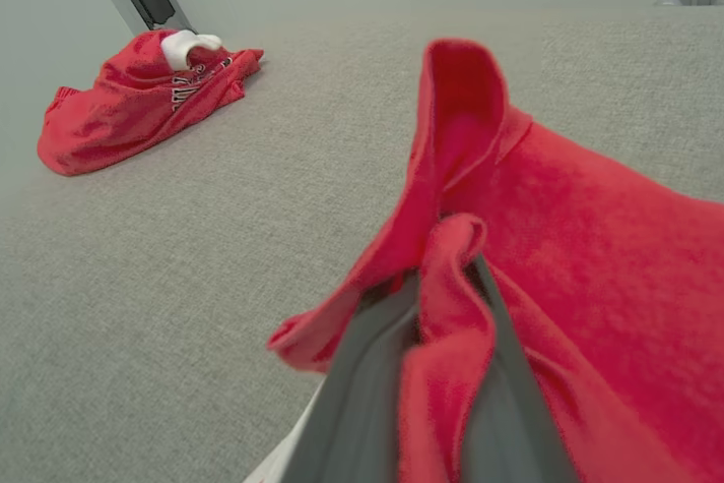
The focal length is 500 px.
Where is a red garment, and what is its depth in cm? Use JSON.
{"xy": [174, 76], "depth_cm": 36.3}
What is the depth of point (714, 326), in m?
0.141
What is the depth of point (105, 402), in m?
0.217
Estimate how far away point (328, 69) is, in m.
0.394
